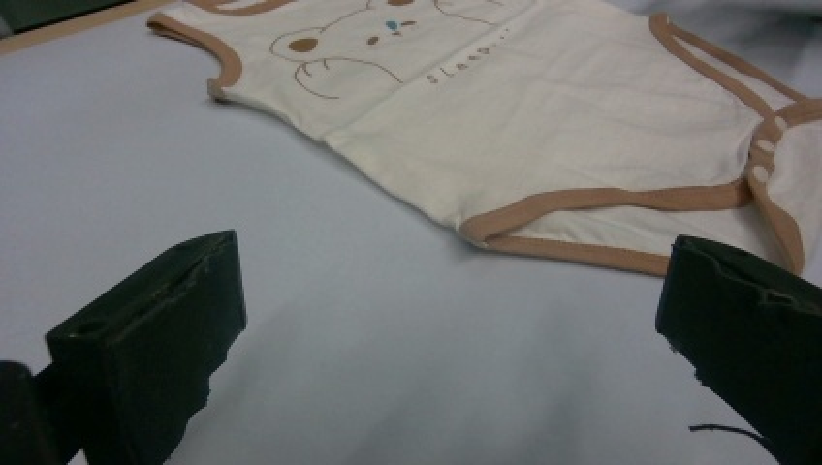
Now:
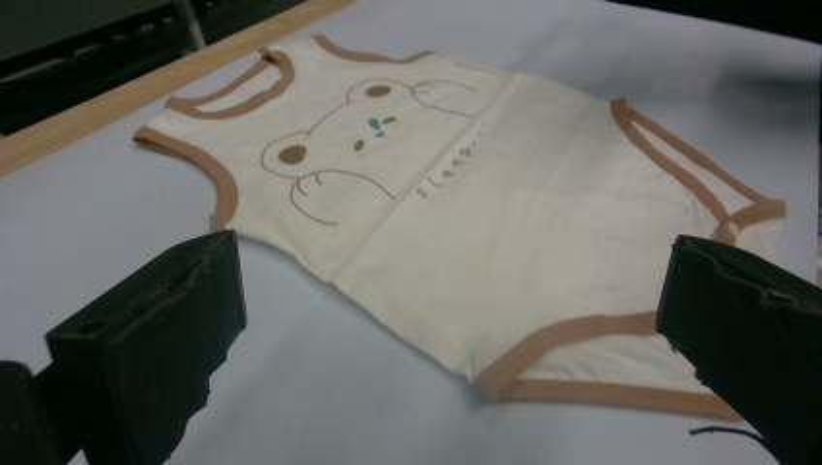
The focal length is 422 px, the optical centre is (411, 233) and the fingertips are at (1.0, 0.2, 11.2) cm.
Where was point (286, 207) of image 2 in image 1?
[289, 82]
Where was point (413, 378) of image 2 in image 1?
[397, 226]
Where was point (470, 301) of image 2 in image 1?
[469, 165]
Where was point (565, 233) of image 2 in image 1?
[583, 119]
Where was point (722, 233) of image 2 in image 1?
[766, 127]
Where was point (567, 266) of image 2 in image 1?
[582, 145]
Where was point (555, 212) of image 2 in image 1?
[575, 101]
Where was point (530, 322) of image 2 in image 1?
[533, 187]
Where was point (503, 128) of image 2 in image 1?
[527, 34]
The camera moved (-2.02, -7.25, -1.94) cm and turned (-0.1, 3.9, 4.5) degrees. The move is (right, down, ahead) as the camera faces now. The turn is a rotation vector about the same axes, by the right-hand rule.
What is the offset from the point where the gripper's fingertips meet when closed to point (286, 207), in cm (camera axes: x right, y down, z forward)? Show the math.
Match in image 1: (289, 82)
Lens distortion: small
Without the rotation = (289, 82) rotated by (0.1, -3.9, -4.5) degrees = (245, 89)
Shift in y = 89 - 207 = -118 px
Pixels from centre = 89 - 233 = -144 px
Depth = (focal length · move down - pixels from centre · move ahead) / shift = (422 · (-7.25) - (-144) · (-1.94)) / (-118) = (-3059.5 - 279.36) / (-118) = -3338.86 / (-118) = 28.3 cm
Right of the camera = (x - centre x) · depth / focal length = (286 - 411) · 28.3 / 422 = -8.4 cm
Down from the camera = (y - centre y) · depth / focal length = (207 - 233) · 28.3 / 422 = -1.7 cm
From the fingertips = (right, down, depth) - fingertips = (-8.4, -1.7, 28.3) - (1.0, 0.2, 11.2) = (-9.4, -1.9, 17.1) cm
If I closed now, would that point be between the fingertips? no
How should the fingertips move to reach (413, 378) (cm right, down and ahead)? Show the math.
Match in image 1: (397, 226)
Lens distortion: small
Without the rotation = (397, 226) rotated by (0.1, -3.9, -4.5) degrees = (368, 227)
Shift in y = 227 - 378 = -151 px
Pixels from centre = 227 - 233 = -6 px
Depth = (focal length · move down - pixels from centre · move ahead) / shift = (422 · (-7.25) - (-6) · (-1.94)) / (-151) = (-3059.5 - 11.64) / (-151) = -3071.14 / (-151) = 20.3 cm
Right of the camera = (x - centre x) · depth / focal length = (413 - 411) · 20.3 / 422 = 0.1 cm
Down from the camera = (y - centre y) · depth / focal length = (378 - 233) · 20.3 / 422 = 7.0 cm
From the fingertips = (right, down, depth) - fingertips = (0.1, 7.0, 20.3) - (1.0, 0.2, 11.2) = (-0.9, 6.8, 9.1) cm
If I closed now, would that point be between the fingertips? no
